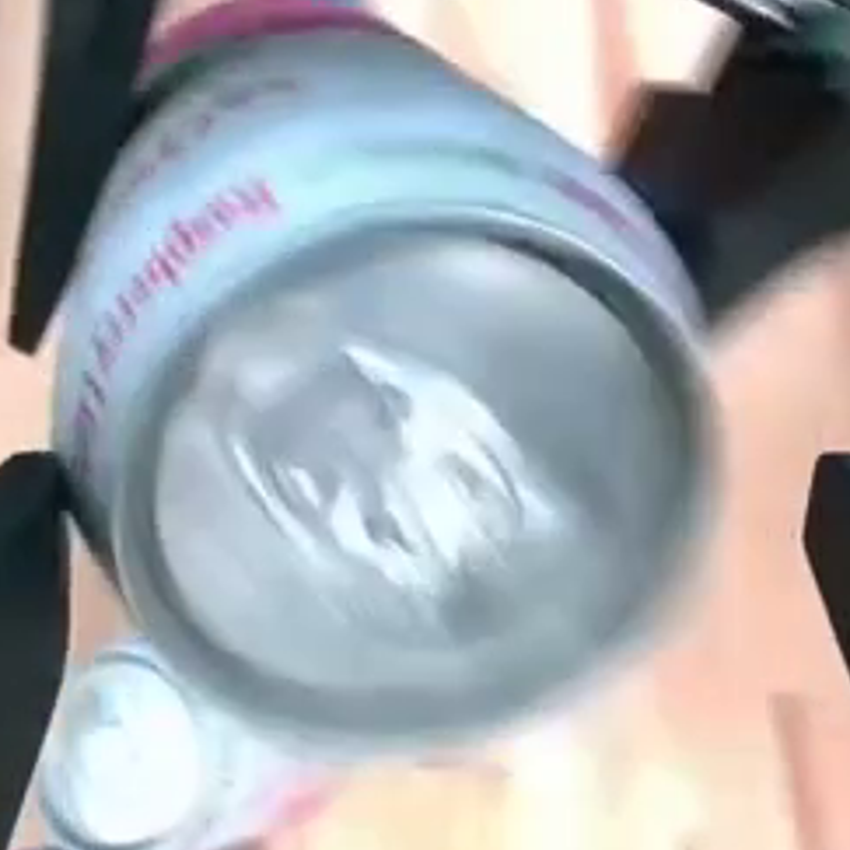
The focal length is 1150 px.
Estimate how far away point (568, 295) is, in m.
0.098
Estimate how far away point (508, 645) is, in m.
0.105
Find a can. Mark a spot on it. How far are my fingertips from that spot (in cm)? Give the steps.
Where the fingertips would meet: pixel (478, 520), depth: about 10.9 cm
Can: pixel (386, 438), depth: about 9.5 cm
Forward = object depth - fingertip depth = 9.5 - 10.9 = -1.4 cm
Right of the fingertips: about -0.9 cm
Down from the fingertips: about -0.9 cm
Distance = sqrt(forward^2 + right^2 + down^2) = sqrt((-1.4)^2 + (-0.9)^2 + (-0.9)^2) = 1.9 cm
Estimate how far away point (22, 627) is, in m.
0.089
